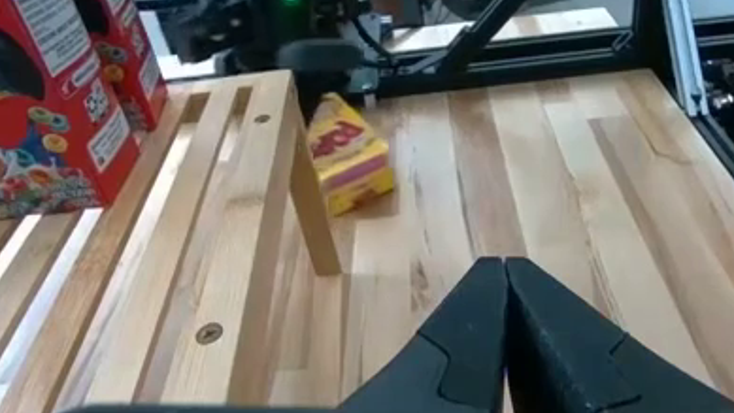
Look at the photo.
- So how far away from us is the surface at (204, 257) in this picture in mm?
- around 246 millimeters
- What is the true 3D distance from the surface at (106, 121) to the surface at (204, 257) in mm?
- around 82 millimeters
- ok so the surface at (651, 310) and the surface at (46, 8), which one is further away from the camera in this shot
- the surface at (651, 310)
- Tell me how far into the scene the surface at (485, 176) sits, measured from the camera. (Unit: mm)
- around 535 millimeters
- What's farther from the viewpoint: the surface at (85, 229) or the surface at (467, 236)?
- the surface at (467, 236)
- At what distance from the camera does the surface at (106, 121) appear in mm?
- around 280 millimeters
